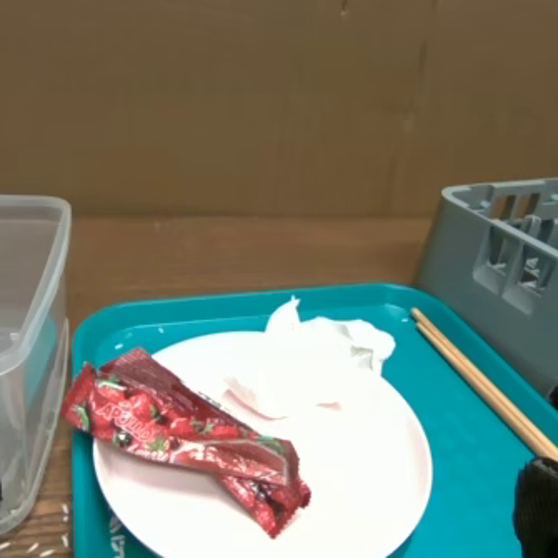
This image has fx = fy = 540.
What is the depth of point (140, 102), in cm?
54.8
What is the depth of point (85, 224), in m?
0.57
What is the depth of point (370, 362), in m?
0.32
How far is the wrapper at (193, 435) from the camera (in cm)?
28.2
